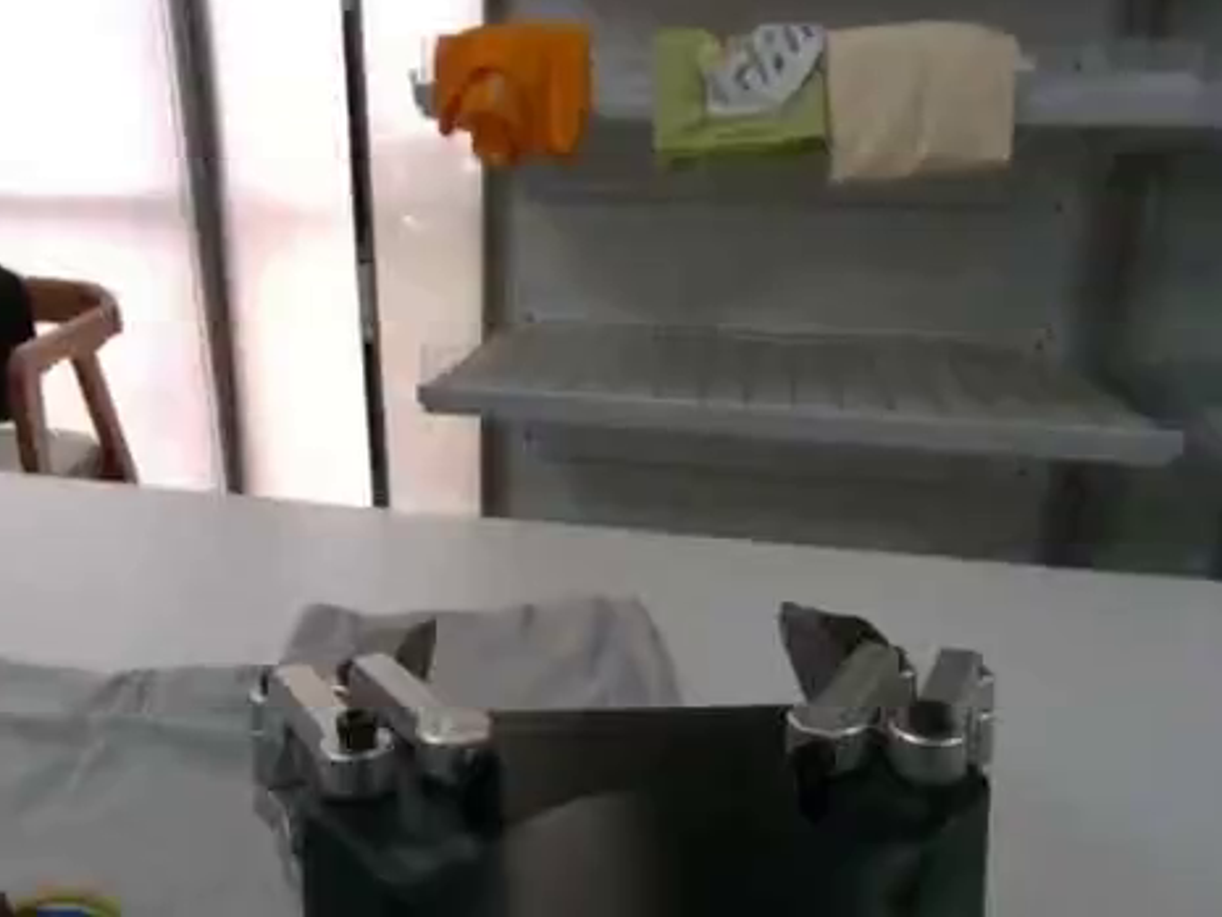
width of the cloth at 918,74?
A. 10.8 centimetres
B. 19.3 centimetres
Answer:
B
